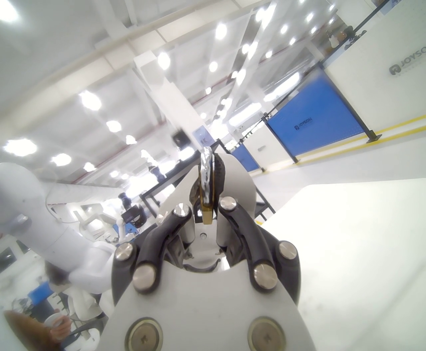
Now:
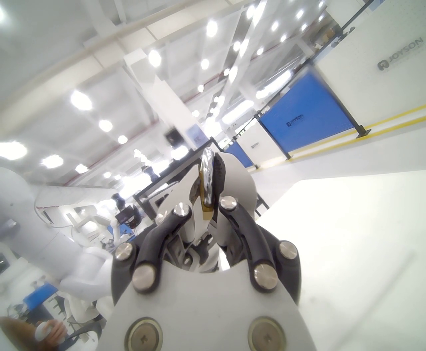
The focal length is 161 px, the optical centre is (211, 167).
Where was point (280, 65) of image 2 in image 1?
[289, 68]
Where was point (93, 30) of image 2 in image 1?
[104, 32]
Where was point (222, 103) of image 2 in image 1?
[229, 106]
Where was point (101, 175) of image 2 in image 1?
[108, 174]
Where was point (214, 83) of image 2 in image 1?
[222, 85]
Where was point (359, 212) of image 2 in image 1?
[369, 219]
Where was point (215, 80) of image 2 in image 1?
[223, 83]
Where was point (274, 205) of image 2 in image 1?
[280, 209]
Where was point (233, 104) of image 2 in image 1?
[241, 107]
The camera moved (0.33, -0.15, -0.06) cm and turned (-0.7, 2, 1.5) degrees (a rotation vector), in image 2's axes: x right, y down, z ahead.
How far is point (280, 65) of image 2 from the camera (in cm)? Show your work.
Same point in image 1: (289, 68)
Lens distortion: small
Without the rotation = (289, 68) rotated by (0.7, -2, -1.5) degrees = (280, 65)
Parallax in x = 280 - 280 = 0 px, too small to triangulate
Depth: about 650.3 cm
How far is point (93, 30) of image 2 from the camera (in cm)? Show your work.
Same point in image 1: (104, 32)
Lens distortion: too large to triangulate
Depth: about 290.2 cm
